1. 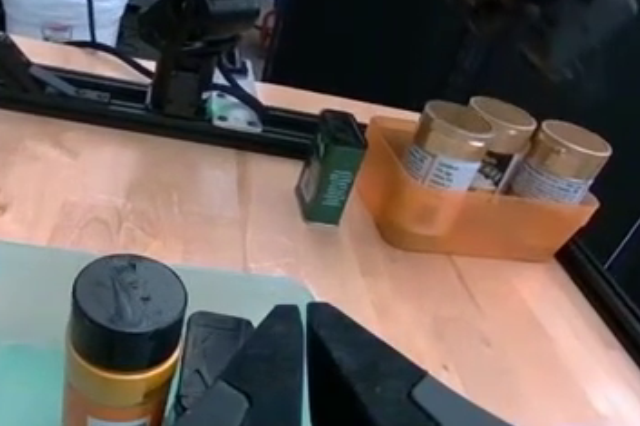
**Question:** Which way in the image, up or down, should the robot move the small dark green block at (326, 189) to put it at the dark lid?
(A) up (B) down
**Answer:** B

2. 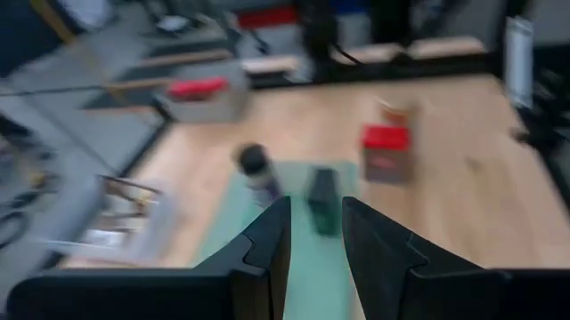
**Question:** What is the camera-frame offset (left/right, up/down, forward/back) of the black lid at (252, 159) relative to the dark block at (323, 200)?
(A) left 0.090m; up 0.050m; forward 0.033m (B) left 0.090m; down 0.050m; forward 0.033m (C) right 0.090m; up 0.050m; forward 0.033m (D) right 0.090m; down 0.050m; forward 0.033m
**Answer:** A

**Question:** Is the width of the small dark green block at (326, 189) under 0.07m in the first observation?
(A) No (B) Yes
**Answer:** B

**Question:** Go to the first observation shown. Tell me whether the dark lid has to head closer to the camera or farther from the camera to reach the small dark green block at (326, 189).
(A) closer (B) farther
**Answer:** B

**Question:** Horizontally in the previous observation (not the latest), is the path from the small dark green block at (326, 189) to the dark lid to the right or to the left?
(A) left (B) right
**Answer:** A

